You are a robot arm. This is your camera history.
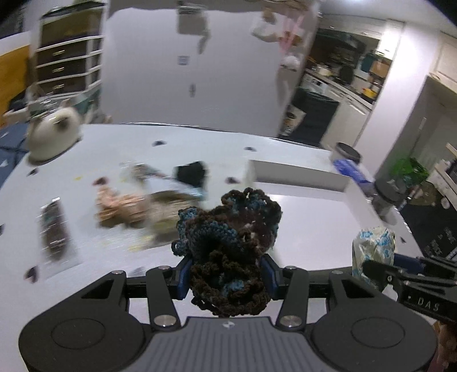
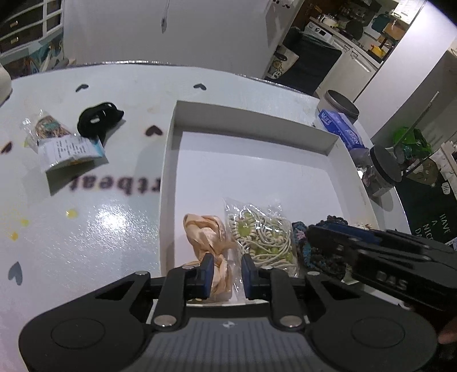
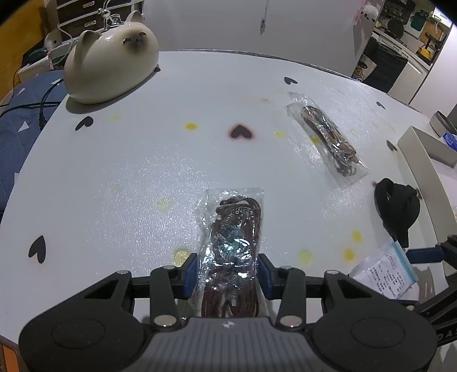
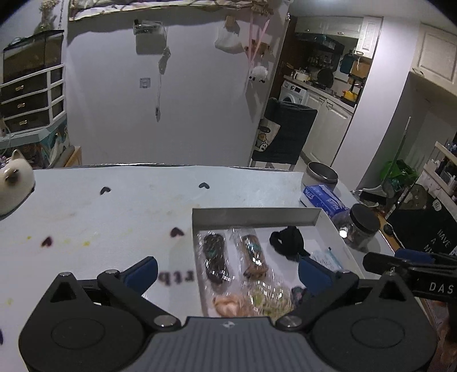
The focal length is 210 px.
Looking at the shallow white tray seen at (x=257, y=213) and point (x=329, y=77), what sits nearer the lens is the shallow white tray seen at (x=257, y=213).
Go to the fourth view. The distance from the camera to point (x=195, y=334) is 2 inches.
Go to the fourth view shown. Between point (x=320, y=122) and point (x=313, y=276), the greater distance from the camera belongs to point (x=320, y=122).
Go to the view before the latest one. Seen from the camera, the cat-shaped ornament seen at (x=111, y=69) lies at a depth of 9 inches.
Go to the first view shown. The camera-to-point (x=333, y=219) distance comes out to 18 inches.
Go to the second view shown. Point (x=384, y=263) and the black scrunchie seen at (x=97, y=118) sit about 14 inches from each other.
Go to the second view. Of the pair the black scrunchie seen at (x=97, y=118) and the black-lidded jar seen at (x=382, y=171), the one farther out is the black-lidded jar.
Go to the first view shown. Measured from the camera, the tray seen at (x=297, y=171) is 20 inches away.
